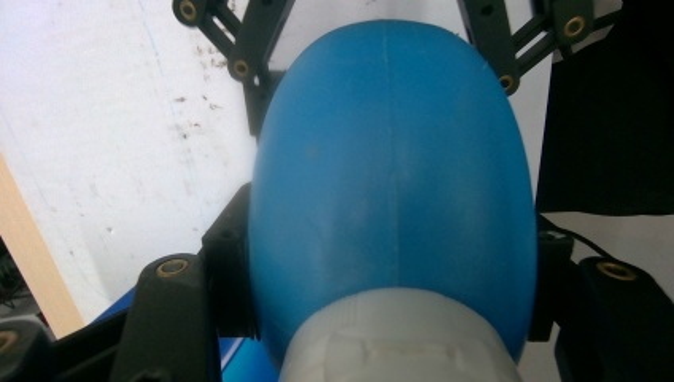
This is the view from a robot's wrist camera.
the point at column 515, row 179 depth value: 7.2 centimetres
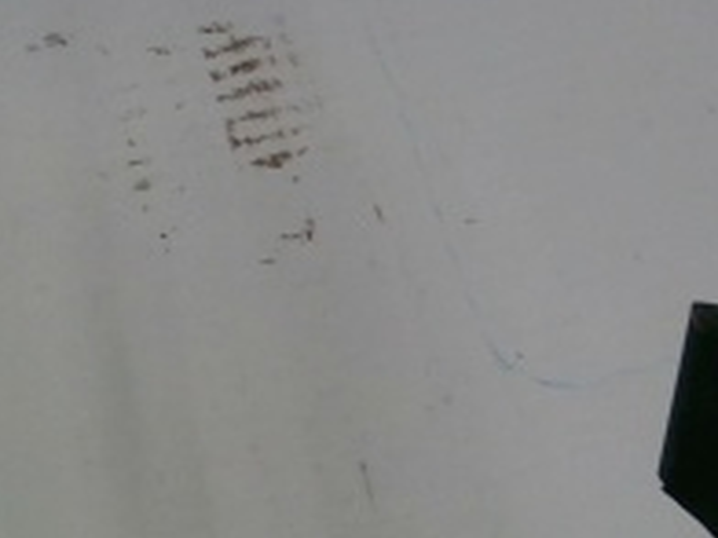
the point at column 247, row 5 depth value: 34.7 centimetres
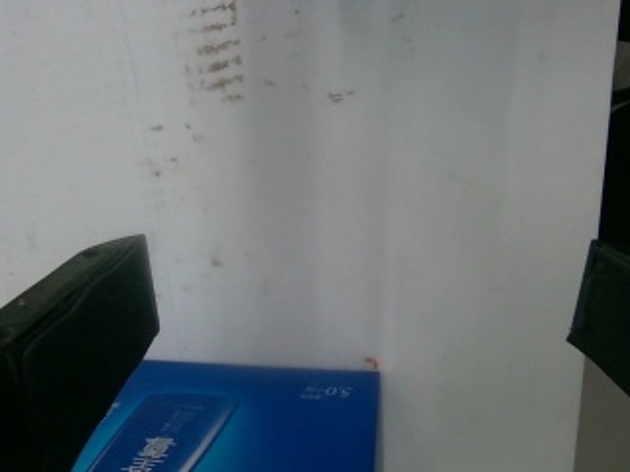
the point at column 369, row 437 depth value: 24.6 centimetres
